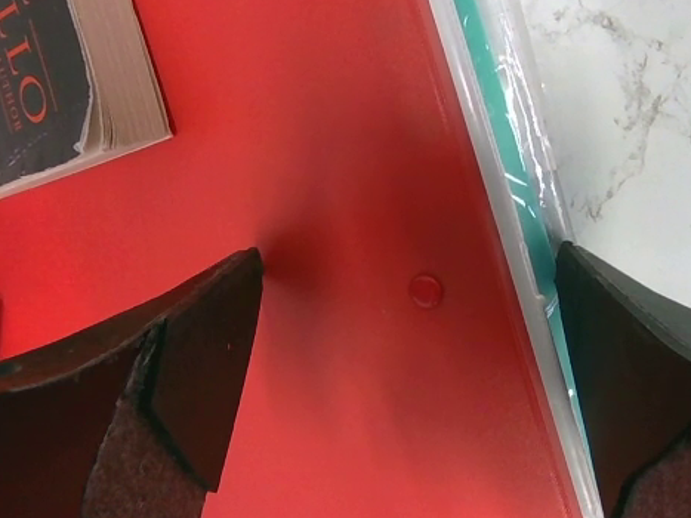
<question>From the camera's view, which way, left or right, would the gripper need to slide to meet the book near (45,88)?</question>
<answer>left</answer>
<question>Suppose a detector swapped the horizontal pixel positions of the book and the red plastic folder, with x growing rightward. Would the x-value it gives the book be too large or too small?</question>
<answer>too large</answer>
<question>Suppose the image is mirrored top-to-bottom; is the red plastic folder then positioned higher in it than the book?</question>
<answer>yes</answer>
